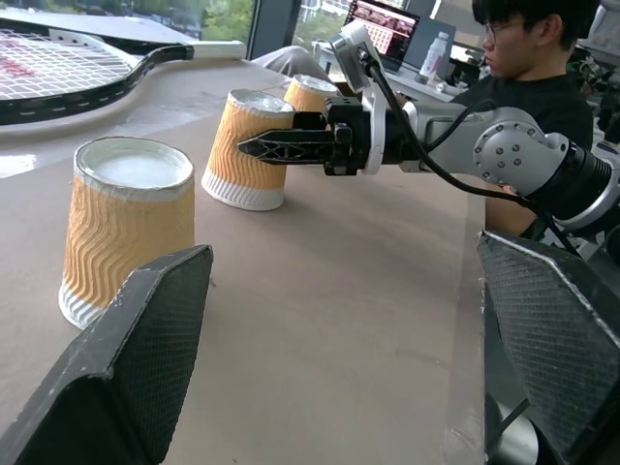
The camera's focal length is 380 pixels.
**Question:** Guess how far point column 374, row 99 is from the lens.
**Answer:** 293 millimetres

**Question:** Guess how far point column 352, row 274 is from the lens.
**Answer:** 296 millimetres

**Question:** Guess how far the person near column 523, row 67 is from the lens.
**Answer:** 884 millimetres

